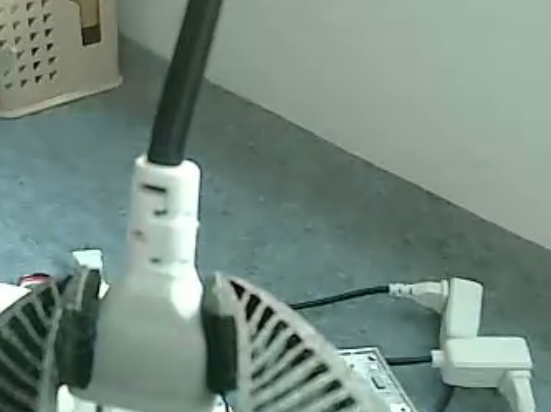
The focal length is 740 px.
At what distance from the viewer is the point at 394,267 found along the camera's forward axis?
0.569 meters

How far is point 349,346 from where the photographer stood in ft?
1.674

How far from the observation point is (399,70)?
622 mm

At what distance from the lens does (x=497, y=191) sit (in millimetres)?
619

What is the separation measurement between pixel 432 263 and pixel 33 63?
0.414 m

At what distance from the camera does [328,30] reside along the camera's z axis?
64.5cm

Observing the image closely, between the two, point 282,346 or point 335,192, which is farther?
point 335,192

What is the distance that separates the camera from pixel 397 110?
640 mm

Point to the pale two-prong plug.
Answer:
(166,225)

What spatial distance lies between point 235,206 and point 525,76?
23.6 cm

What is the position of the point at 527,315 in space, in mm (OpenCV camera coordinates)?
(172, 74, 547)

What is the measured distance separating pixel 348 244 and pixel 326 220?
0.095ft

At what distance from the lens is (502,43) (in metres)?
0.560

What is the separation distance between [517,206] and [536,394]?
0.169 meters

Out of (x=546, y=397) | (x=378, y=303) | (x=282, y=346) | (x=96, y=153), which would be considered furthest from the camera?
(x=96, y=153)

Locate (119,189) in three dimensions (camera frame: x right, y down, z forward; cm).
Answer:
(-13.2, -1.4, 62.7)

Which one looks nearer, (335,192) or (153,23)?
(335,192)

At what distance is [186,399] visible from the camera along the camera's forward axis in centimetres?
11.8
